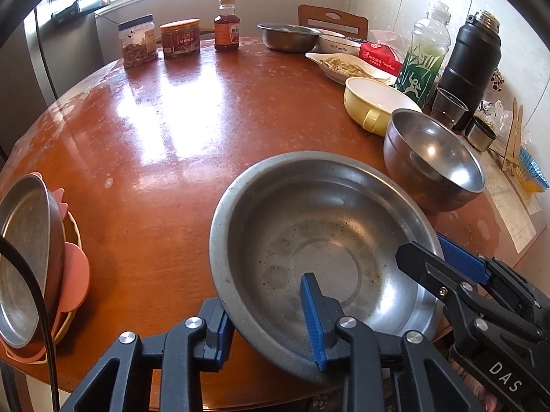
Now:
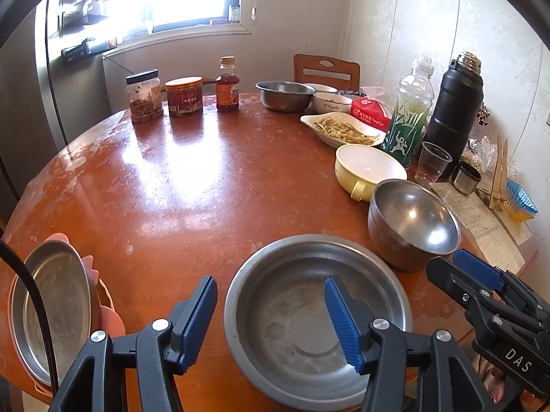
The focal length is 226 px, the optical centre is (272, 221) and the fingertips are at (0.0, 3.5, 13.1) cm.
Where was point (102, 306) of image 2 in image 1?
[67, 243]
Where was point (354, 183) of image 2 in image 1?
[367, 112]
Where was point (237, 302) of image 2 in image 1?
[227, 232]
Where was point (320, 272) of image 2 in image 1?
[329, 202]
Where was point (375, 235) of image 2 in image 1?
[394, 164]
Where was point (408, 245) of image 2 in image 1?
[436, 176]
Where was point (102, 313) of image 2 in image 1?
[66, 250]
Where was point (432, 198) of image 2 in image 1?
[452, 136]
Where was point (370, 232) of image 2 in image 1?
[387, 163]
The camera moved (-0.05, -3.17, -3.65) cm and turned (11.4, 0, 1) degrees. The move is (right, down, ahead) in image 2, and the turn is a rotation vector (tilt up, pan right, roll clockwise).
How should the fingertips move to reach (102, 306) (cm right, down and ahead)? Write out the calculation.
Match in image 1: (67, 243)
Lens distortion: too large to triangulate
Estimated depth ≈ 13.7 cm
Right of the camera ≈ -14.1 cm
Down from the camera ≈ 7.1 cm
Offset = (right, down, depth) - fingertips = (-14.1, 7.1, 13.7) - (0.0, 3.5, 13.1) = (-14.1, 3.6, 0.6) cm
Would the fingertips close on that exact spot? no
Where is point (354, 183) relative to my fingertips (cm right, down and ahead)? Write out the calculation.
Match in image 1: (367, 112)
Lens distortion: too large to triangulate
Estimated depth ≈ 28.2 cm
Right of the camera ≈ 10.9 cm
Down from the camera ≈ -5.0 cm
Offset = (right, down, depth) - fingertips = (10.9, -5.0, 28.2) - (0.0, 3.5, 13.1) = (10.9, -8.5, 15.1) cm
Would the fingertips close on that exact spot? no
